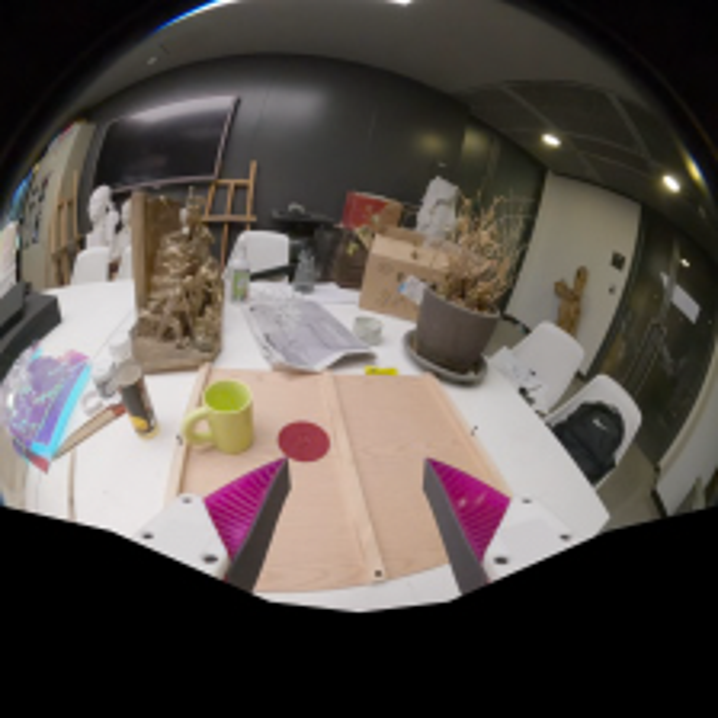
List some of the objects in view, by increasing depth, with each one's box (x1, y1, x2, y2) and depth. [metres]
- dark cylindrical can: [115, 362, 160, 439]; 0.302 m
- wooden board: [167, 369, 510, 593]; 0.350 m
- yellow-green mug: [183, 381, 253, 455]; 0.425 m
- red round coaster: [279, 423, 330, 462]; 0.460 m
- brown carved sculpture: [138, 192, 224, 353]; 0.528 m
- newspaper: [247, 298, 375, 372]; 0.746 m
- cardboard box: [359, 234, 449, 321]; 0.923 m
- white chair: [510, 321, 583, 410]; 1.320 m
- white chair: [240, 231, 288, 276]; 1.628 m
- wooden easel: [202, 160, 256, 269]; 1.924 m
- cardboard box: [343, 192, 404, 231]; 1.948 m
- brown carved sculpture: [555, 266, 590, 337]; 2.708 m

